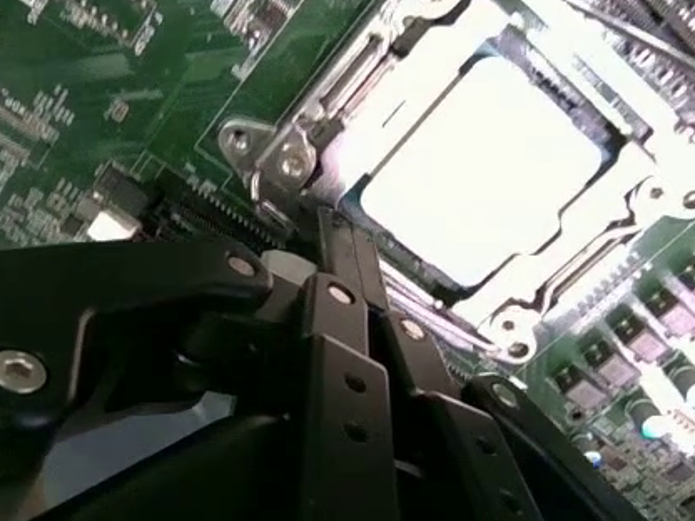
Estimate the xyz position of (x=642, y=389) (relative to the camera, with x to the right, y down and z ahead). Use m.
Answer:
(0.084, 0.037, 0.197)

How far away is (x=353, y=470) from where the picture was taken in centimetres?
7.7

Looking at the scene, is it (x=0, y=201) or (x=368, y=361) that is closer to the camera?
(x=368, y=361)

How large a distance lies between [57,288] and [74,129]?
0.08 metres

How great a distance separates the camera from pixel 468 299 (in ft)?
0.56

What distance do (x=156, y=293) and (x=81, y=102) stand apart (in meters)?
0.07

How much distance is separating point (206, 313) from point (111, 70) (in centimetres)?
7.0

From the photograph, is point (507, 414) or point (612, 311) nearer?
point (507, 414)

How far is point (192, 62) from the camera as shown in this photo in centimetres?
14.5

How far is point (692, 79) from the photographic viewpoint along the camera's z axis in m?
0.15

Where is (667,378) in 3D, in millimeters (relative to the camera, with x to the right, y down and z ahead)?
(90, 34, 195)

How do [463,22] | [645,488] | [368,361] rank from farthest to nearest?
1. [645,488]
2. [463,22]
3. [368,361]

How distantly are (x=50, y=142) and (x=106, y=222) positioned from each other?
0.089 ft

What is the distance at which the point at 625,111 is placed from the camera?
156mm

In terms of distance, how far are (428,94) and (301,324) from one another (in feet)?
0.21

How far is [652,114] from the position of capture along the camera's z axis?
6.18 inches

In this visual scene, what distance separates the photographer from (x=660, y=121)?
0.16 metres

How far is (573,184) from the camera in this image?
15.8 cm

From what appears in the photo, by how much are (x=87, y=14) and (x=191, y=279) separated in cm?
7.3

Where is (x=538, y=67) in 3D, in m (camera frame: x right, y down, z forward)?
(0.040, -0.041, 0.147)

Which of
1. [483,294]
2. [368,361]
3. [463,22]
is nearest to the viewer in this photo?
[368,361]

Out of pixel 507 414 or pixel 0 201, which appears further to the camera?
pixel 0 201

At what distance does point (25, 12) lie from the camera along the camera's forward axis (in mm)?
137
